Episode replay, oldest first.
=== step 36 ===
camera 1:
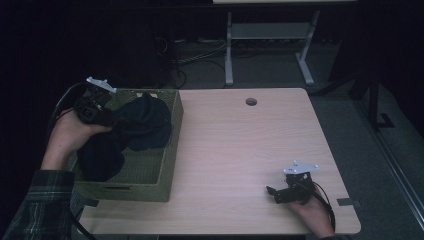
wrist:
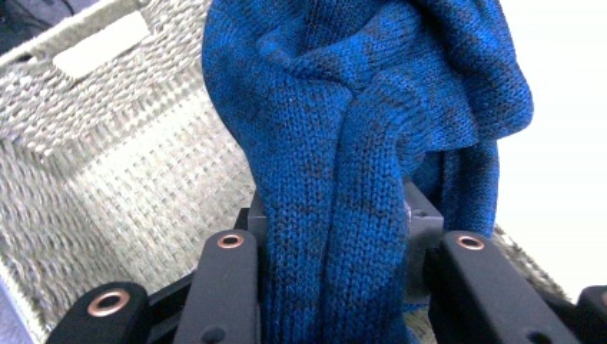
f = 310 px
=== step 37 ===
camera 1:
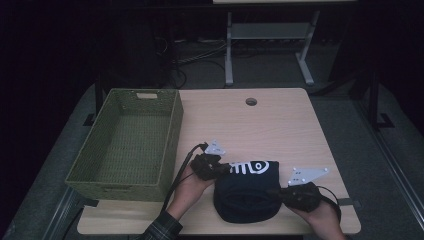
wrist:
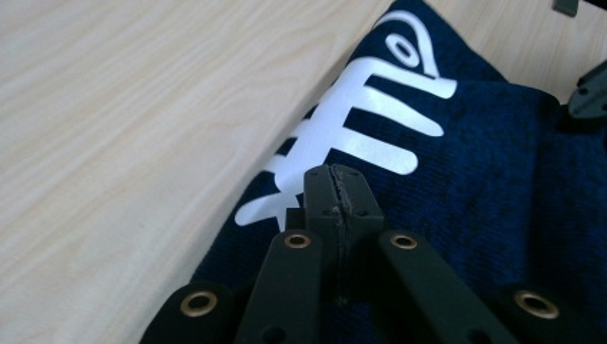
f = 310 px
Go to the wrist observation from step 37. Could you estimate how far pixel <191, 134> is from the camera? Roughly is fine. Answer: Measured from the camera, pixel <191, 134> is 183 mm away.
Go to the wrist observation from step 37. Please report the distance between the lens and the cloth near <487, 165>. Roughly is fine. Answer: The cloth near <487, 165> appears at a camera distance of 163 mm.
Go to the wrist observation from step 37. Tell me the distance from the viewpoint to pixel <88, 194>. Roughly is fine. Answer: The camera's distance to pixel <88, 194> comes out to 159 mm.
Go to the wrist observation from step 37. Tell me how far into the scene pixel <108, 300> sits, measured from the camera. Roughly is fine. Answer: Measured from the camera, pixel <108, 300> is 139 mm away.
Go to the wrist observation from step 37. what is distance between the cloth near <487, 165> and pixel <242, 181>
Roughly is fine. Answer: Straight-line distance, the cloth near <487, 165> to pixel <242, 181>: 132 mm.
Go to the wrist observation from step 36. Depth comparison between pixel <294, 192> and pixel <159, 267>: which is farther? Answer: Of pixel <294, 192> and pixel <159, 267>, the one farther from the camera is pixel <159, 267>.
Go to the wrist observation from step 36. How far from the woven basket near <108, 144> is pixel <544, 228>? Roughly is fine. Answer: The straight-line distance between pixel <544, 228> and the woven basket near <108, 144> is 471 mm.
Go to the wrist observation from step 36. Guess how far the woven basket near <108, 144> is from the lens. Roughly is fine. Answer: The camera depth at the woven basket near <108, 144> is 333 mm.
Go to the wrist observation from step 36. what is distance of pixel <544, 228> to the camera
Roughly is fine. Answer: Pixel <544, 228> is at a depth of 321 mm.
